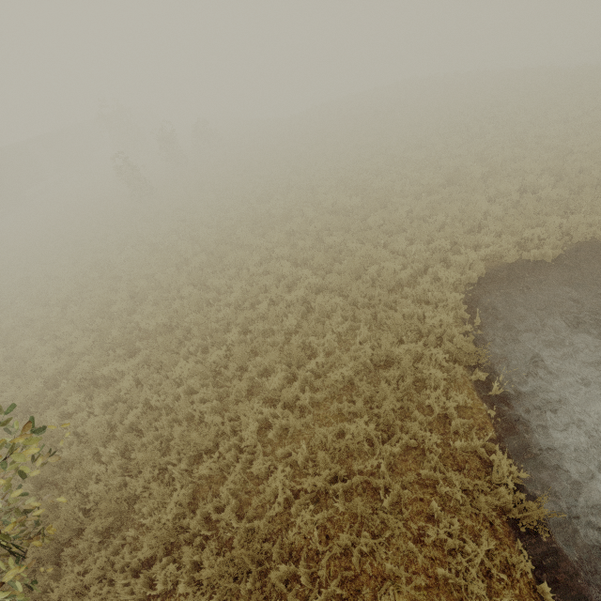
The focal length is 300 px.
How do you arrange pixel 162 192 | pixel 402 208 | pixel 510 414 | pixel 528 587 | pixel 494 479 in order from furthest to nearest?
pixel 162 192
pixel 402 208
pixel 510 414
pixel 494 479
pixel 528 587

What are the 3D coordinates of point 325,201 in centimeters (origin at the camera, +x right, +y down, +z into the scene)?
(121, -481, 1458)

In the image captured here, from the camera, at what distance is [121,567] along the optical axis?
5113 millimetres

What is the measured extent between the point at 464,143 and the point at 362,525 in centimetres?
1784

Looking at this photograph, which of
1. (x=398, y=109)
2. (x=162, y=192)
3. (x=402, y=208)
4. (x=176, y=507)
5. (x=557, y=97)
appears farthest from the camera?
(x=398, y=109)

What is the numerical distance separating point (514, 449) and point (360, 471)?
268cm

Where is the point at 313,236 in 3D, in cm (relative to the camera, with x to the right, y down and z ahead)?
(52, -264, 1235)

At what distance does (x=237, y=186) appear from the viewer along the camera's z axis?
19.3 metres

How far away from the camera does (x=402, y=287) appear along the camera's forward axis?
29.4 ft

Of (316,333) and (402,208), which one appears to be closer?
(316,333)

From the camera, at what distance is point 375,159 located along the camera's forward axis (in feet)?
54.7

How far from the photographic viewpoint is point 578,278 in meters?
7.71

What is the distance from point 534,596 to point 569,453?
2.28m

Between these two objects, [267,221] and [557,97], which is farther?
[557,97]

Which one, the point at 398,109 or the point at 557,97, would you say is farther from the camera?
the point at 398,109

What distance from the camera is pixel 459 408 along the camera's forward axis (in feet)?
19.4

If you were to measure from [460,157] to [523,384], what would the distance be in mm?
13517

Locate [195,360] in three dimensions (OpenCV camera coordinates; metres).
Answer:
(-2.91, 1.66, 8.35)

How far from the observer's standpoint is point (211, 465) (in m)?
5.74

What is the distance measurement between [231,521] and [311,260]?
728 cm

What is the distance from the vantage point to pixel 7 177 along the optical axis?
29.2 m

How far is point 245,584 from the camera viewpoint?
460 centimetres
